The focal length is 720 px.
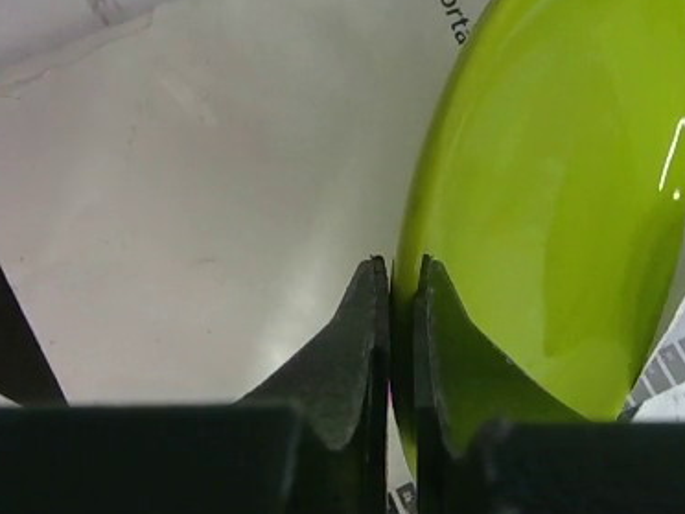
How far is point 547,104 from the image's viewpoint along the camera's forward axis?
0.172m

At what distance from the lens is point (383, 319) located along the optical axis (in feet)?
0.368

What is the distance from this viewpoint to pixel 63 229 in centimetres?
22.6

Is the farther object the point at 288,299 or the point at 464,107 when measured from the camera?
the point at 288,299

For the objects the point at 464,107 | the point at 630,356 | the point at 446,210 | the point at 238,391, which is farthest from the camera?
the point at 238,391

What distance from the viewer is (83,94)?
222 mm

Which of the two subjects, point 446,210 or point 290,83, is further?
point 290,83

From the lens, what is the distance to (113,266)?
9.06 inches

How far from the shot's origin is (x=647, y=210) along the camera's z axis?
0.211 metres

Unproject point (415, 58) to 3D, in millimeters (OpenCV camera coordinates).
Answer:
(24, -66, 233)

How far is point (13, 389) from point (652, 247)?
202 millimetres

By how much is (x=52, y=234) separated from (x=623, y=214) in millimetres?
170

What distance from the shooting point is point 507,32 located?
0.408 ft

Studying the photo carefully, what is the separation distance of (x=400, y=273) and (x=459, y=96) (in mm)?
32

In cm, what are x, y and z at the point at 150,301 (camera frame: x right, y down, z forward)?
(-5.9, 1.3, 23.3)

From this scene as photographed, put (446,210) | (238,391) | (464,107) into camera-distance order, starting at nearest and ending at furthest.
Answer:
(464,107), (446,210), (238,391)

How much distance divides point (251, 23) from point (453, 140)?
0.129m

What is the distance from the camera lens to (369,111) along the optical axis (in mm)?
234

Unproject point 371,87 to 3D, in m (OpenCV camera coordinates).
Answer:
(0.009, -0.056, 0.233)

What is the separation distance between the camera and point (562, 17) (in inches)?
6.45

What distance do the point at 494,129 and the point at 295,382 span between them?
0.095 m

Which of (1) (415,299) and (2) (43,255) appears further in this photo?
(2) (43,255)
